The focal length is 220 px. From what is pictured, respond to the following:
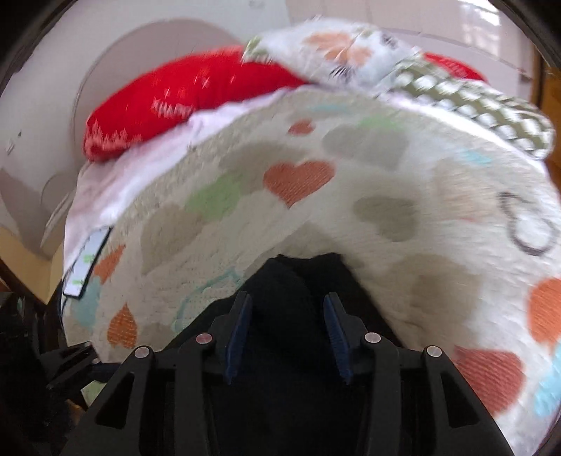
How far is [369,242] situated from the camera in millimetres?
185

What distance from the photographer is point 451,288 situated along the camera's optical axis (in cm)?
13.5

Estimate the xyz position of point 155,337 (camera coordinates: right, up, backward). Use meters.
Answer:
(-0.132, -0.097, -0.173)

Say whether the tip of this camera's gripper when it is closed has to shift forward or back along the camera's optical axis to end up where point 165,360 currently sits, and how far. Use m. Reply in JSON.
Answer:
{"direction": "back", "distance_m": 0.064}

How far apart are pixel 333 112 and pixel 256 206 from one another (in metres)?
0.26

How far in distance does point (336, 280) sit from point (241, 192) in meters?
0.18

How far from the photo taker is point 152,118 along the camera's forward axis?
0.53 metres

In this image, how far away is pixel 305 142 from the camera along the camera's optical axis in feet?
1.01

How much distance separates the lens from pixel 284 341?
13.4 centimetres

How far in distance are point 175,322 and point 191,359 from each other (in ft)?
0.47

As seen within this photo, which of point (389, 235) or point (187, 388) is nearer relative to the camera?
point (187, 388)

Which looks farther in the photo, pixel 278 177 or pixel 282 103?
pixel 282 103

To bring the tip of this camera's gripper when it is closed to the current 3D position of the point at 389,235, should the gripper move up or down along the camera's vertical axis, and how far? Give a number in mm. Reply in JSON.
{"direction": "up", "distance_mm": 43}

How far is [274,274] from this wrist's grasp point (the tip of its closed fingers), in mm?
33

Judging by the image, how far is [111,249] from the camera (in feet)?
0.92

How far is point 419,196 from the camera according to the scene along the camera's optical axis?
20.2 centimetres

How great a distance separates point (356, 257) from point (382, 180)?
11.3cm

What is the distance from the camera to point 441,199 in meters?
0.19

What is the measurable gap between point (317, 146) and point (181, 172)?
24.9cm

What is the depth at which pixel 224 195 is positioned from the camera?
27.7 cm

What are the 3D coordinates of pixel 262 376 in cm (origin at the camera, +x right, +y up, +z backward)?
(-1.6, -9.1, -12.5)

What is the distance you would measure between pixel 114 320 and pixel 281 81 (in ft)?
2.22

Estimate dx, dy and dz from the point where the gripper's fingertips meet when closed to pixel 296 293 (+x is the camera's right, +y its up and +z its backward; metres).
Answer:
(0.007, 0.001, -0.017)

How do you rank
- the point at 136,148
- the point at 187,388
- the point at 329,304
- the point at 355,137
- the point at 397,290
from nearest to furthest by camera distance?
the point at 187,388 < the point at 329,304 < the point at 397,290 < the point at 355,137 < the point at 136,148

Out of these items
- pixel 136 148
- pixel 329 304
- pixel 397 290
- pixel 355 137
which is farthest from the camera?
pixel 136 148

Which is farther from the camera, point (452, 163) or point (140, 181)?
point (140, 181)

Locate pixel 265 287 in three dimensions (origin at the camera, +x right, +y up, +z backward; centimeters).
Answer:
(-1.5, -3.3, -15.4)
